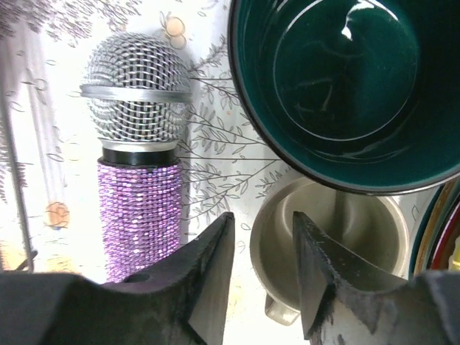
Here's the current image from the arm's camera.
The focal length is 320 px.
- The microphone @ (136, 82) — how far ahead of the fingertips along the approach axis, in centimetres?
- 3.4 cm
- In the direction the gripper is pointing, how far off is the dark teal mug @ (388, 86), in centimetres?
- 6.0 cm
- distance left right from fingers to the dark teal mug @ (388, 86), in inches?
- right by 2.5 in
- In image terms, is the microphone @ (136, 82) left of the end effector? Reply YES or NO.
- YES
